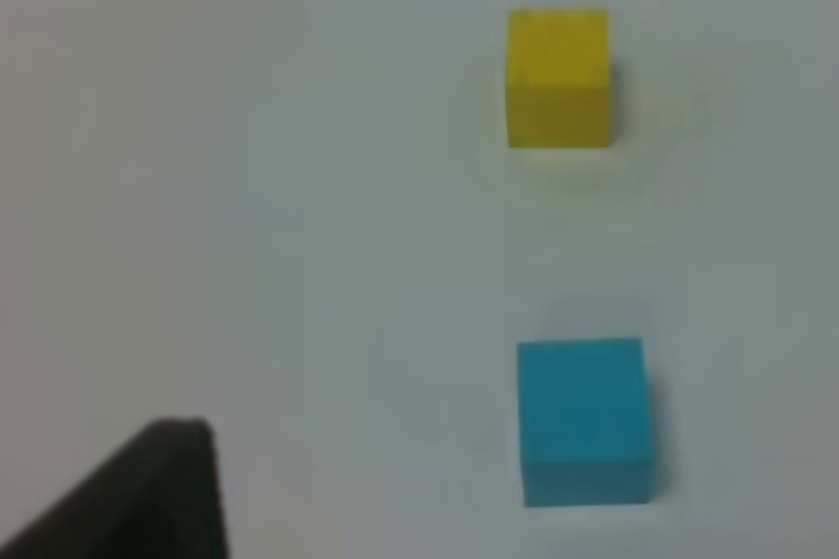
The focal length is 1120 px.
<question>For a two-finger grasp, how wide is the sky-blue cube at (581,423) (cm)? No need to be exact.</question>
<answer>4cm</answer>
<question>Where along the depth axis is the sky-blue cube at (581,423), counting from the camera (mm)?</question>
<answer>341mm</answer>
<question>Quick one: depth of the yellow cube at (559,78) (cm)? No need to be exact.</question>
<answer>43cm</answer>
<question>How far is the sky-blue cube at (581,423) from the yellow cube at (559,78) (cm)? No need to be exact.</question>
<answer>14cm</answer>
